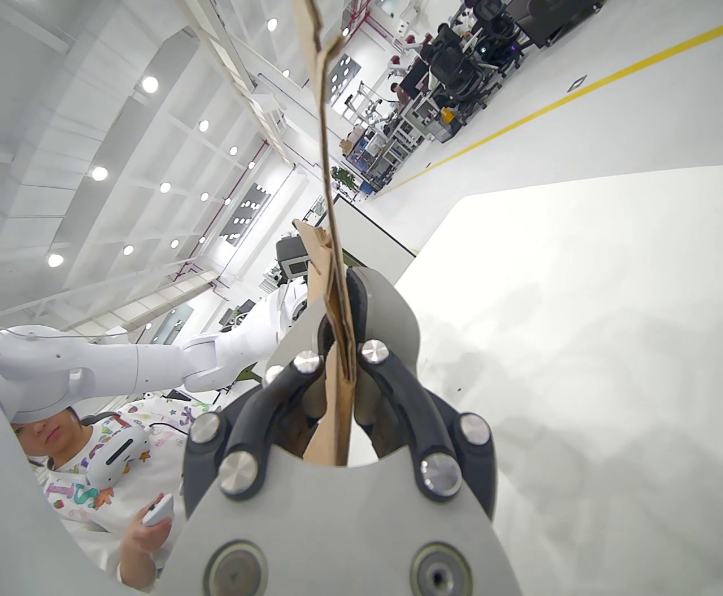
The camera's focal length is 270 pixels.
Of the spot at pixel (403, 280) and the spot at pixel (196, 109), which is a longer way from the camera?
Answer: the spot at pixel (196, 109)
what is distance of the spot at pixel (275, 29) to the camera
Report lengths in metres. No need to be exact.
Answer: approx. 4.2 m
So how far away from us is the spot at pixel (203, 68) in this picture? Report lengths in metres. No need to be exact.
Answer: approx. 4.0 m
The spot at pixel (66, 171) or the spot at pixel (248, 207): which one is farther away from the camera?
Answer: the spot at pixel (248, 207)
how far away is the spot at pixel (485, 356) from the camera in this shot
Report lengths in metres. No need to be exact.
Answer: approx. 0.3 m
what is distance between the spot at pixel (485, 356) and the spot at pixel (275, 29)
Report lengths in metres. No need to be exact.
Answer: approx. 6.0 m
